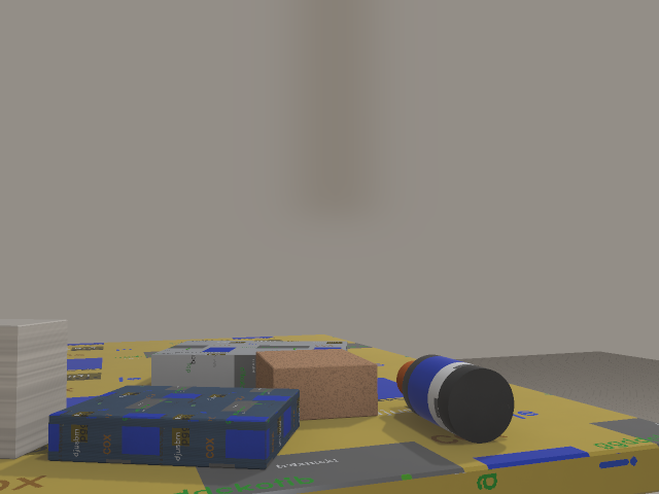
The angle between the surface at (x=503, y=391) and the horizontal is 90 degrees.
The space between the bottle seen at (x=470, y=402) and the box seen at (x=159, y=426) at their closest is 0.078 meters.
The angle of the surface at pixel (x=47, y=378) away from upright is 0 degrees.
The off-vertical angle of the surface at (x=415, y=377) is 27 degrees.
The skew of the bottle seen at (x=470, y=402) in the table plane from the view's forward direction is 16 degrees.
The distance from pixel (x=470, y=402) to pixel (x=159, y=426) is 0.192 meters.
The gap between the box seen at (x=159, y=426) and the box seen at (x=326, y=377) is 0.012 meters.
